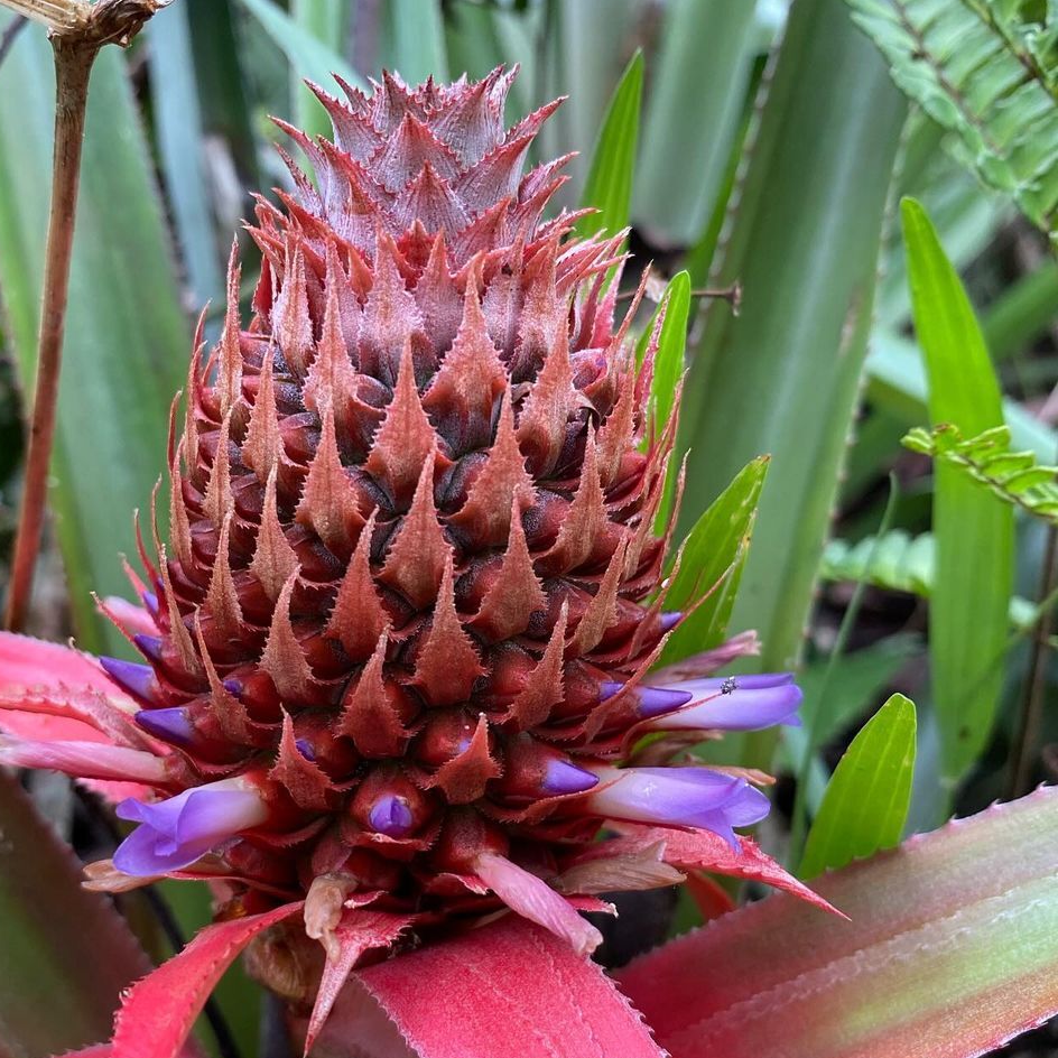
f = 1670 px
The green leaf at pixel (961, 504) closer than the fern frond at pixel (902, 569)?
Yes.

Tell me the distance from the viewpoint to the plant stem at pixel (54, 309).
Approximately 8.9 in.

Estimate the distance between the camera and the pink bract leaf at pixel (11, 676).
Estimated at 9.2 in.

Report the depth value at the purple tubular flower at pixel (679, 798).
7.6 in or so.

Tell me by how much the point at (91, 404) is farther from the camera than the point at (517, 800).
3.0 in more distance.

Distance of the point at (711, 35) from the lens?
I'd estimate 12.2 in.

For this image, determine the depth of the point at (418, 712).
It's roughly 7.7 in from the lens.

